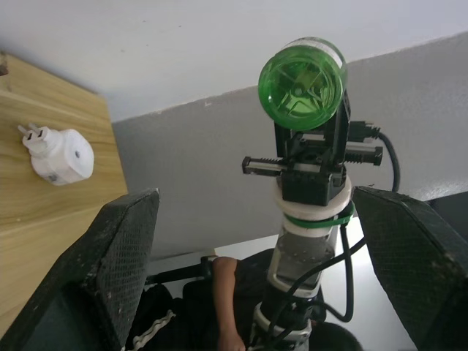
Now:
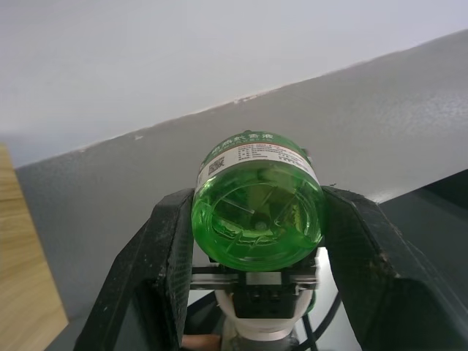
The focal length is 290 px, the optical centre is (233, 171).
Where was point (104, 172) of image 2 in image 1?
[175, 134]
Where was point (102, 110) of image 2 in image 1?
[181, 75]
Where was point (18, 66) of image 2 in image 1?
[129, 29]
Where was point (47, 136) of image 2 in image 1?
[135, 95]
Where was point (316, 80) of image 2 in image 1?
[386, 57]
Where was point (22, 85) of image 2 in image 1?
[128, 46]
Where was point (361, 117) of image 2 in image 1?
[432, 98]
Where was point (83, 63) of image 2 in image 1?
[176, 28]
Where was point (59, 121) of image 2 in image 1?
[147, 81]
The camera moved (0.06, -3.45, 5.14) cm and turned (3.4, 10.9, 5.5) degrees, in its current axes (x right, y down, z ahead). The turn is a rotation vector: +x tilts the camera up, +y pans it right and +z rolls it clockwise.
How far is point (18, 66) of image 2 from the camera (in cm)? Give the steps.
Same point in image 1: (129, 29)
Lens distortion: small
With the camera's turn undone = (129, 29) rotated by (-3.4, -10.9, -5.5) degrees = (52, 51)
Shift in x = 52 - 18 = 34 px
Pixels from centre = 52 - 233 = -181 px
Depth = (focal length × move right - pixels from centre × move ahead) / shift = (290 × 0.06 - (-181) × 5.14) / 34 = (17.4 - (-930.34)) / 34 = 947.74 / 34 = 27.9 cm
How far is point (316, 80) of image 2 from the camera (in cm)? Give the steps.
Same point in image 1: (386, 57)
Lens distortion: small
With the camera's turn undone = (386, 57) rotated by (-3.4, -10.9, -5.5) degrees = (309, 74)
Shift in x = 309 - 316 = -7 px, too small to triangulate
Estimated depth ≈ 72.0 cm
